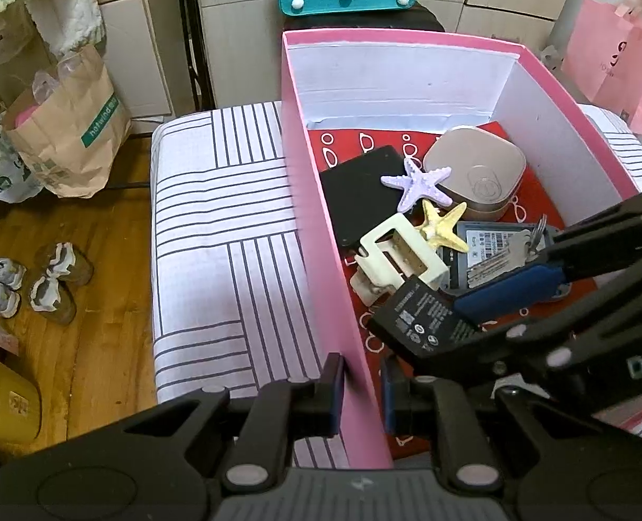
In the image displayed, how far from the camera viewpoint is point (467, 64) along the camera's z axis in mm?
286

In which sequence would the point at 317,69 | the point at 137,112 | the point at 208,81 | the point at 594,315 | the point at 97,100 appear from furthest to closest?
the point at 137,112 > the point at 208,81 > the point at 97,100 > the point at 317,69 > the point at 594,315

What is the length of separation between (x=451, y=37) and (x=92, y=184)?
968 millimetres

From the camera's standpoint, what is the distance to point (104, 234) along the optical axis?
1.07 m

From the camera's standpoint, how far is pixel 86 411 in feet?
2.66

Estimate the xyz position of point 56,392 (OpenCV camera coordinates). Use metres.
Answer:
(-0.709, 0.339, 0.828)

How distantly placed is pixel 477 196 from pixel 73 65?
0.98 m

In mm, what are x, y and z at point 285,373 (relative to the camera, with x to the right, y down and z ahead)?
(-23, 69, 237)

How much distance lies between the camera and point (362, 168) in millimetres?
287

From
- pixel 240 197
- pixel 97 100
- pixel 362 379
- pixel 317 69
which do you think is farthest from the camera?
pixel 97 100

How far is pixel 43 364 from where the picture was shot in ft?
2.83

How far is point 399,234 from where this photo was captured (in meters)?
0.25

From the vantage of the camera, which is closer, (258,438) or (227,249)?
(258,438)

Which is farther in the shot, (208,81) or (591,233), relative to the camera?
(208,81)

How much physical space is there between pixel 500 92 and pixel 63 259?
3.699 feet

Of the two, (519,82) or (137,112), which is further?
(137,112)

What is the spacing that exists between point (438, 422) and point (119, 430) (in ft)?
0.22

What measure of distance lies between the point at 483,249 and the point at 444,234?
33mm

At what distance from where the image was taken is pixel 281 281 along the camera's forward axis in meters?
0.27

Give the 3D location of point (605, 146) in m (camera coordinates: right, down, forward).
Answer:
(0.194, -0.081, 0.212)

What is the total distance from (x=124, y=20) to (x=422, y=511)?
123.0cm

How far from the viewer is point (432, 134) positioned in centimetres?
33.0

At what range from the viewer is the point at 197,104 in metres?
1.22
